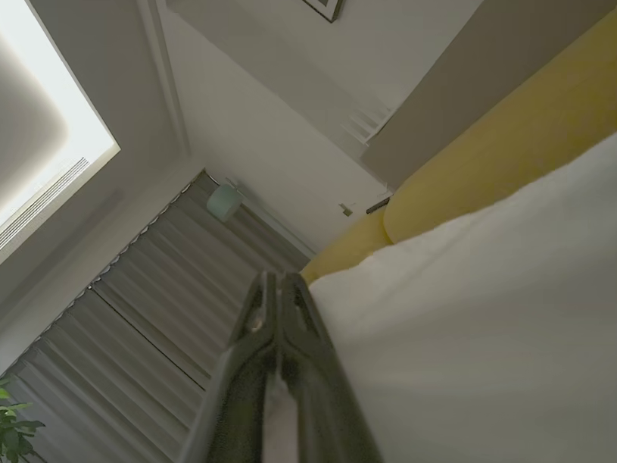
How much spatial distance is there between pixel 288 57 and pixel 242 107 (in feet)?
1.354

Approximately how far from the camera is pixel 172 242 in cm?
340.6

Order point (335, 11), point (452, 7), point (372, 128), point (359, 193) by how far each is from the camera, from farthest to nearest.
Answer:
point (359, 193), point (372, 128), point (335, 11), point (452, 7)

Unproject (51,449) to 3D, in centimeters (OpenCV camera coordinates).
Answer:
(-214.2, 182.6, 275.9)

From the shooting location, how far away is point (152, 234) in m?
3.387

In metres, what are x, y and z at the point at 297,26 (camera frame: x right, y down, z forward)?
(-0.057, -0.974, 1.809)

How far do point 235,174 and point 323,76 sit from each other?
147.7 cm

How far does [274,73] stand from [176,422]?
112.54 inches

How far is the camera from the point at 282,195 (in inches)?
110.46

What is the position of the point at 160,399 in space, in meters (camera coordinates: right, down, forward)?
(-1.290, 1.466, 3.034)

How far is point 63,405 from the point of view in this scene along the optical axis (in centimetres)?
286.5

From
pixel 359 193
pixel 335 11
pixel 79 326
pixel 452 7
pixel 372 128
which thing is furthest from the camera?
pixel 79 326

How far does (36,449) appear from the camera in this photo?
2725mm

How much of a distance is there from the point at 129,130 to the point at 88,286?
4.853 ft

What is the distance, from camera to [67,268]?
3.103 m

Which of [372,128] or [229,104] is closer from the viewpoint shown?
[372,128]

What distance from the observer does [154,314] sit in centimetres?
320.2

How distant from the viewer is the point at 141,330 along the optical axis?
3142 millimetres

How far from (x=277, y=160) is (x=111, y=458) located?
280.9cm

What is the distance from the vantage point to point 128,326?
10.275 ft

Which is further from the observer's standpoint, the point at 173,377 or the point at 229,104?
the point at 173,377

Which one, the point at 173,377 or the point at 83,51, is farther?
the point at 173,377

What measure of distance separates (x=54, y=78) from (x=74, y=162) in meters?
0.711
